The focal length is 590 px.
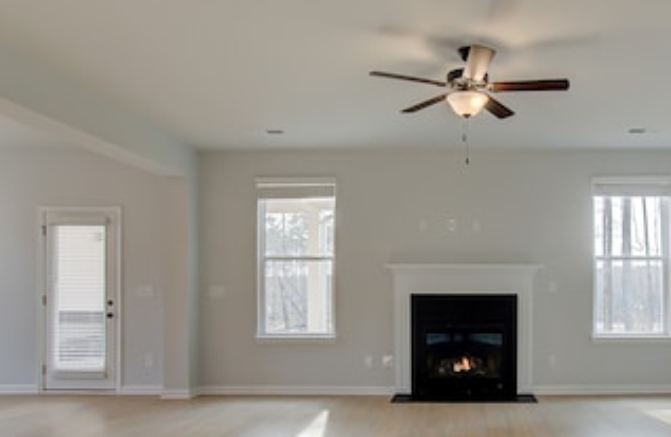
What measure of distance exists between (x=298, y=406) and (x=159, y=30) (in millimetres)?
3747

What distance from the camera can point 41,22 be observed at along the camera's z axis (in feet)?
13.3

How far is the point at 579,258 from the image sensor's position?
634cm

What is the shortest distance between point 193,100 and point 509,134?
2915 mm

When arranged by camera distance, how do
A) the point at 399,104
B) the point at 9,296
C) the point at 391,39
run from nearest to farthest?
the point at 391,39, the point at 399,104, the point at 9,296

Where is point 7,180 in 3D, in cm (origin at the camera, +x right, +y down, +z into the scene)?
(-362, -36, 779)

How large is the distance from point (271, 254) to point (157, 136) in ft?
5.57

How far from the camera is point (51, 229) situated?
25.0ft

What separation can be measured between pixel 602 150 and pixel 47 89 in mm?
5238

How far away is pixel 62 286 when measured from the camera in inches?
296

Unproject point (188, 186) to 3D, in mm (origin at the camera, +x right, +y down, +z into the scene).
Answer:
(-1539, -301, 7117)

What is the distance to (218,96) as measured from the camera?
5.30m

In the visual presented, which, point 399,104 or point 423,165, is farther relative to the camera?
point 423,165

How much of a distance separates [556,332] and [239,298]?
11.9 ft

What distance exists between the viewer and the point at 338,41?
395cm

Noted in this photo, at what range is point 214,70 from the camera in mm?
4698

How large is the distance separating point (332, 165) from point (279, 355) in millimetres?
2242

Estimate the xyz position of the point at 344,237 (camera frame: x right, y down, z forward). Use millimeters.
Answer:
(148, 238, 6877)

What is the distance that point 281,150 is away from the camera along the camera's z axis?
23.4 ft

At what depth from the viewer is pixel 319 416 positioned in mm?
5575

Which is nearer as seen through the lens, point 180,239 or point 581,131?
point 581,131

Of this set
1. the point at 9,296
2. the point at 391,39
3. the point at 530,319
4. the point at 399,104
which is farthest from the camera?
the point at 9,296

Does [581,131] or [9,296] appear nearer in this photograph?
[581,131]
